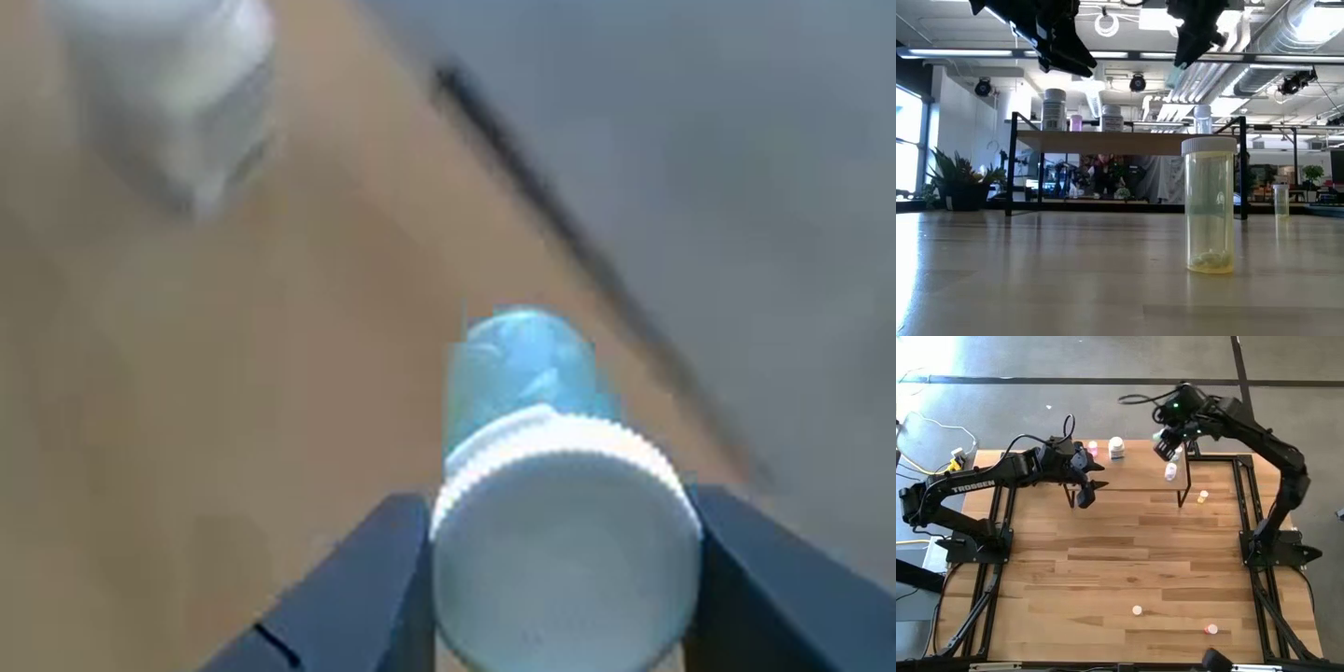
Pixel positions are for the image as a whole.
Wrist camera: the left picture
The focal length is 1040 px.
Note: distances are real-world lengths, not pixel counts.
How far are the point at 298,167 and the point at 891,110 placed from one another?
1.481 meters

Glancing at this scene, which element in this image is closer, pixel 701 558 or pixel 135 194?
pixel 701 558

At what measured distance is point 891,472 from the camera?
1.380 metres

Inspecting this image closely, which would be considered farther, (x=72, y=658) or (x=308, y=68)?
(x=308, y=68)

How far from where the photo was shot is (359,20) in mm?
314

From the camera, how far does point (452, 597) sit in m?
0.095

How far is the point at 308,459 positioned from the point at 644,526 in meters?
0.186

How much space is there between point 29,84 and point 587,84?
128.5 cm

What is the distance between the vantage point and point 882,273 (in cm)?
147.3

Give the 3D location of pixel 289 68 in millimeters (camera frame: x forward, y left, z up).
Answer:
(306, 46, 78)

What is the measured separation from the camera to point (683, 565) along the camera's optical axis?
0.307ft

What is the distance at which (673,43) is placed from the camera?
1.545 m

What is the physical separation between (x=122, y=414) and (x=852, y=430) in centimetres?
129.1

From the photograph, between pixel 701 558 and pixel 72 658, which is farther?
pixel 72 658

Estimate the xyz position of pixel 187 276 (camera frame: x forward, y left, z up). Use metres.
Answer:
(0.282, 0.070, 0.016)

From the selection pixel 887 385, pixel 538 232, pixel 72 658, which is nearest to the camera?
pixel 72 658

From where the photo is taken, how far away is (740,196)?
1479mm

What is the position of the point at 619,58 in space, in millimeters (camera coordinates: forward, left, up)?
(1525, -251, 404)

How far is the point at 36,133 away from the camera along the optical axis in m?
0.288

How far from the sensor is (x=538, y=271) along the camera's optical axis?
0.977 ft

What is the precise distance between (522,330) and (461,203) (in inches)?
5.93

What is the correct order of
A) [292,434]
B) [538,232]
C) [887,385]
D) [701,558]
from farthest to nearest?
[887,385]
[538,232]
[292,434]
[701,558]
